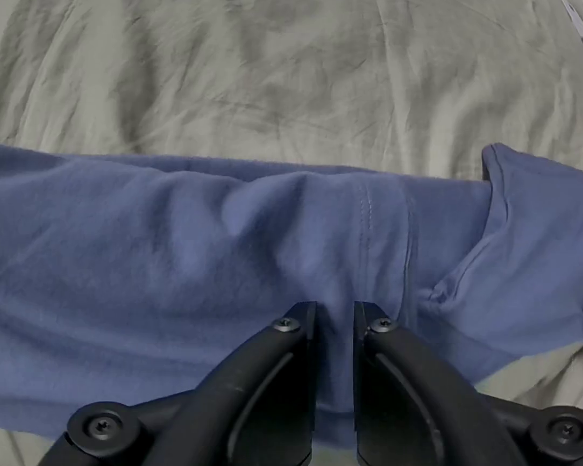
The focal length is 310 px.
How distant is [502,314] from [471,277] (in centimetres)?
3.0

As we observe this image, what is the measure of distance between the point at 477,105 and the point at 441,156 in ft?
0.227

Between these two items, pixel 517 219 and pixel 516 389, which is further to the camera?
pixel 516 389

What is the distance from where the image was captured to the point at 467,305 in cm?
14.1

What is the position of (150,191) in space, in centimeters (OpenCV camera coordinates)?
(-5.5, -1.4, 11.1)

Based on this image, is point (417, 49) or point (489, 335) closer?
point (489, 335)

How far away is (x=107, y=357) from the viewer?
0.360ft

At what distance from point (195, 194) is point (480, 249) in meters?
0.143

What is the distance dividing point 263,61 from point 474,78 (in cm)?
17.3

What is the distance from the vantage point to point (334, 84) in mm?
154

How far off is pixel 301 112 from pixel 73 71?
12.2 cm

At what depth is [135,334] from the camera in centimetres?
11.3

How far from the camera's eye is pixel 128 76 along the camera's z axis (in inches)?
4.84

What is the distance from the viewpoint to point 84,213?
0.104 meters

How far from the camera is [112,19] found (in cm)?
12.0

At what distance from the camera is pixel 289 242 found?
0.126 metres

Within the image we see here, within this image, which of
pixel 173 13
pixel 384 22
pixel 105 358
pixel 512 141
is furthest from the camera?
pixel 512 141

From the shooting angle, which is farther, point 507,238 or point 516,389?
point 516,389

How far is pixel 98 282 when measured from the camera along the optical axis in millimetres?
107

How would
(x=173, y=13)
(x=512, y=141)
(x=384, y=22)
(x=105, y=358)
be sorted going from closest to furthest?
(x=105, y=358), (x=173, y=13), (x=384, y=22), (x=512, y=141)

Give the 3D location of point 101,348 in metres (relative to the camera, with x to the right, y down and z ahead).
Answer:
(-0.079, 0.051, 0.109)

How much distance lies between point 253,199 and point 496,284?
0.133 m

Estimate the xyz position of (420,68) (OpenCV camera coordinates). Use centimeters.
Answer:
(8.7, -11.1, 17.5)
